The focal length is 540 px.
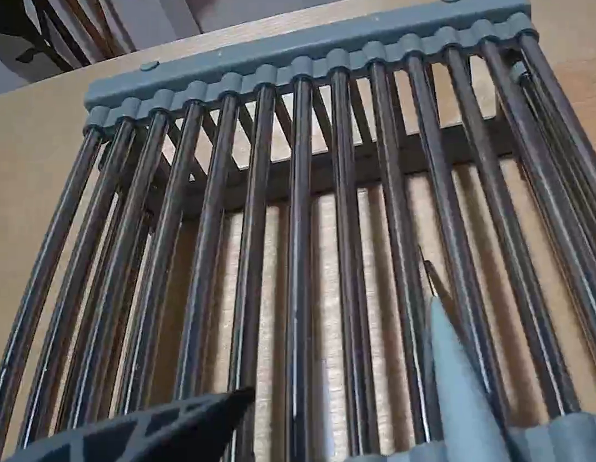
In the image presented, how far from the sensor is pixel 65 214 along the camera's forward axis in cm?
23.0

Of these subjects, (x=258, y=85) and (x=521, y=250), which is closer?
(x=521, y=250)

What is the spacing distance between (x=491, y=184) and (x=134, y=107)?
16.8cm

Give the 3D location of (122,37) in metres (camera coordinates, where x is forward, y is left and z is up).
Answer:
(1.476, 0.465, 0.500)

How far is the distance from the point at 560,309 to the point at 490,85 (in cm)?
18.1

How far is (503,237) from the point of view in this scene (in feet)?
0.510

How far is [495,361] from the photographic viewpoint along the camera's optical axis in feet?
0.431

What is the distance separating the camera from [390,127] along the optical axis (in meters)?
0.203

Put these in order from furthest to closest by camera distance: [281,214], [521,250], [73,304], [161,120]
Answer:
[281,214]
[161,120]
[73,304]
[521,250]

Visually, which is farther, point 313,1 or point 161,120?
point 313,1

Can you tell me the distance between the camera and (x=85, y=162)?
0.819 ft

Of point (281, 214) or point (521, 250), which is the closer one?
point (521, 250)

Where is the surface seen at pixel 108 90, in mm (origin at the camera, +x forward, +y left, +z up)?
(266, 89, 65)

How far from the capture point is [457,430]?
97mm

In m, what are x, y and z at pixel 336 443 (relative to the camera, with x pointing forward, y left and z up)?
(0.213, -0.013, -0.084)

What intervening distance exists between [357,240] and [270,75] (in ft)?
0.344

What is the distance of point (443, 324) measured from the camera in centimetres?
14.2

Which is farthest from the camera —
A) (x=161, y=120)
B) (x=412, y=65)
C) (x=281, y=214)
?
(x=281, y=214)

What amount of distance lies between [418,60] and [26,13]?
1.245m

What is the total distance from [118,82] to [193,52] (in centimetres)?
22.7

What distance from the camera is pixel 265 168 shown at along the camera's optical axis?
0.212m

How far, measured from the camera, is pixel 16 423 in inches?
10.81

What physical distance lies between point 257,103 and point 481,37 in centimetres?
10.0
